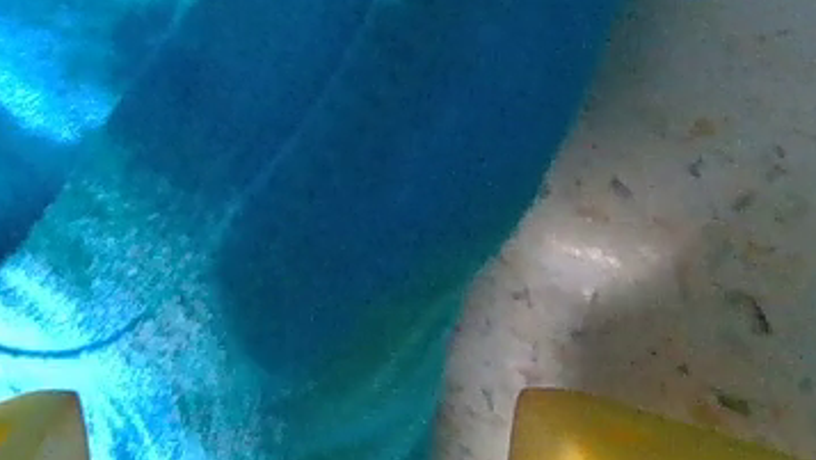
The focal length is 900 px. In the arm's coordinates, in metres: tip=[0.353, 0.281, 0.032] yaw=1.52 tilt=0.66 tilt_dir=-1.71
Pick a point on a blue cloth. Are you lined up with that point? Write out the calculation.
Blue cloth: at (122, 30)
Spot straight below the gripper: (297, 435)
Offset right in the image ≈ -0.024 m
Offset up in the image ≈ 0.039 m
Image right, in the arm's axes = (cos(yaw), sin(yaw)) = (cos(1.52), sin(1.52)) = (0.051, 0.999)
Image up, in the arm's axes = (-sin(yaw), cos(yaw)) = (-0.999, 0.051)
Move = offset right · image right + offset up · image up = -0.024 · (0.051, 0.999) + 0.039 · (-0.999, 0.051) = (-0.040, -0.022) m
Target = tip + move = (0.353, 0.281) + (-0.040, -0.022) = (0.313, 0.259) m
Length of the move = √((-0.040)² + (-0.022)²) = 0.046 m
Lined up (within 0.02 m)? 0.046 ≥ 0.02, so no
